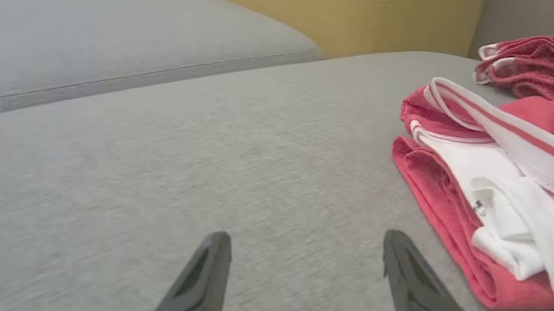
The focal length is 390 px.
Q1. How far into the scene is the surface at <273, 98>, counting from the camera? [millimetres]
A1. I'd say 300 mm.

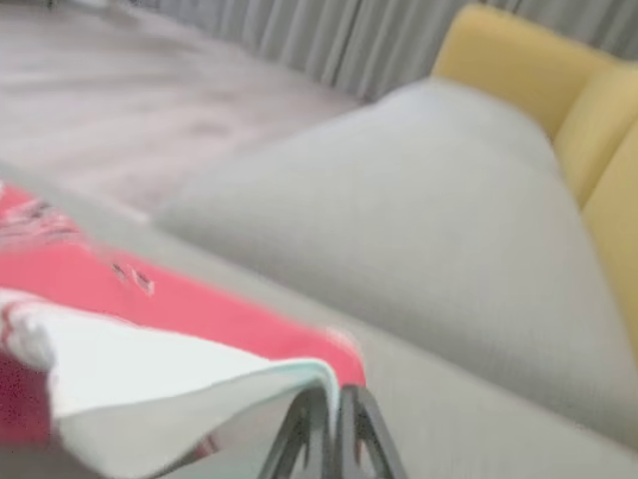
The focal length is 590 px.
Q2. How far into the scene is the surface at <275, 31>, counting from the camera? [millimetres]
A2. I'd say 3693 mm.

